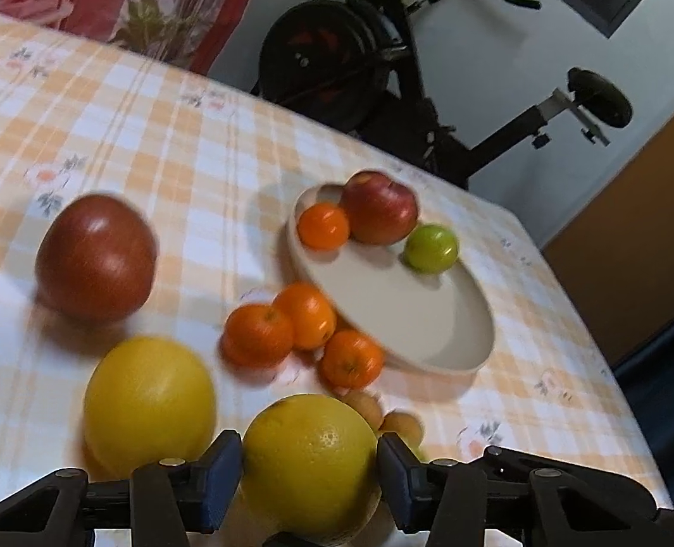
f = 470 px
How do point x=501, y=335 and point x=569, y=38 compare, which is closer to the camera?
Point x=501, y=335.
How do point x=428, y=315 and point x=277, y=372 compare, which is closer to the camera?
Point x=277, y=372.
How do point x=333, y=310 and point x=121, y=59 compare, which is closer to the camera?
Point x=333, y=310.
i need the depth for point x=28, y=448
A rough figure will do.
0.16 metres.
Work out how far point x=569, y=38 is from point x=28, y=448. A rough figure will do.
1.63 metres.
What distance separates point x=501, y=335 from point x=277, y=372? A rough figure will do.
0.27 metres.
What distance is there between point x=121, y=59 and point x=333, y=310? A rough figure will do.
0.37 metres.
